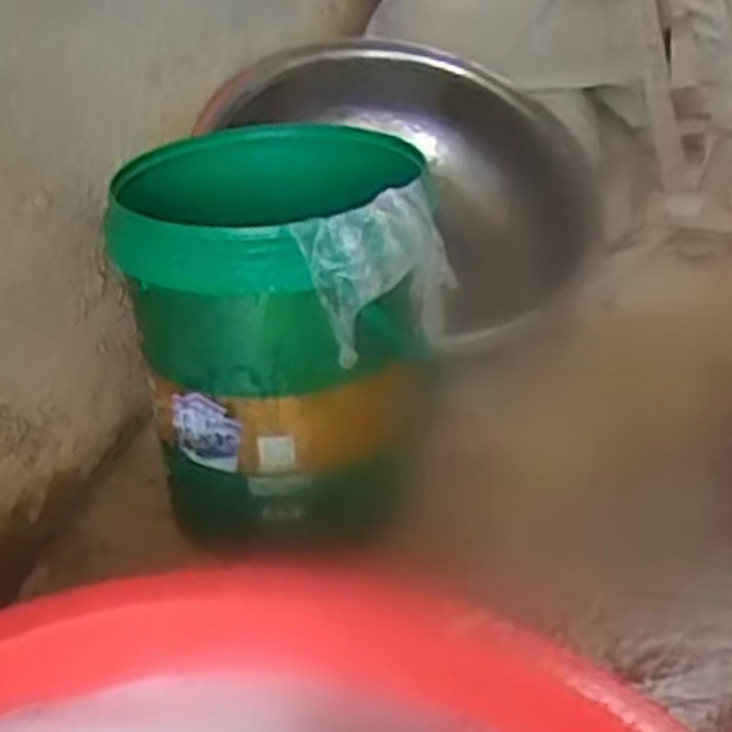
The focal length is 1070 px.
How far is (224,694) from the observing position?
0.796m

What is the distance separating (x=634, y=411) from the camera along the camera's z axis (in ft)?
4.222

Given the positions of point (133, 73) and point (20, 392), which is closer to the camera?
point (20, 392)

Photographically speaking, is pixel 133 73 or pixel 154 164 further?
pixel 133 73

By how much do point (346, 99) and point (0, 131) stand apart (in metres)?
0.662

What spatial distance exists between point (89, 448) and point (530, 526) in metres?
0.469

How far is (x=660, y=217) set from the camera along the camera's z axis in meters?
1.748

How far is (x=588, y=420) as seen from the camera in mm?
1256

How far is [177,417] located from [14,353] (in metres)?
0.168

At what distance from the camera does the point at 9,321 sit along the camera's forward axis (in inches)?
38.65

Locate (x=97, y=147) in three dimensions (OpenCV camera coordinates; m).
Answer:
(-0.277, -0.227, 1.080)

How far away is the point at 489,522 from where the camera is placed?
44.13 inches

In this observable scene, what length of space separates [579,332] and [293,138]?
53.3cm

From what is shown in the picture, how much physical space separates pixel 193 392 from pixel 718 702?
0.510 m

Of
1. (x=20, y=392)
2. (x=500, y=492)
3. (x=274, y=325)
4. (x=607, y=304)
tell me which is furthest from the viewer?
(x=607, y=304)

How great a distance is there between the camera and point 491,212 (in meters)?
1.616

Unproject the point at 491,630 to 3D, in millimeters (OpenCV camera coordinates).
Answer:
(85, 182, 753)

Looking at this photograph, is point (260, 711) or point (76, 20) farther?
point (76, 20)

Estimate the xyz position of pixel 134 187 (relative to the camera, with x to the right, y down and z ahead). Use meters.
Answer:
(-0.220, -0.170, 1.000)

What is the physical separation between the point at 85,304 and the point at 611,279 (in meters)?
0.843

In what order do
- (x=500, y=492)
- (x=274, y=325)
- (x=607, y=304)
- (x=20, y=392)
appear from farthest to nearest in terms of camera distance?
(x=607, y=304), (x=500, y=492), (x=20, y=392), (x=274, y=325)

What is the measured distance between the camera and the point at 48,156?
3.281ft

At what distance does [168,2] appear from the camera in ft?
4.125
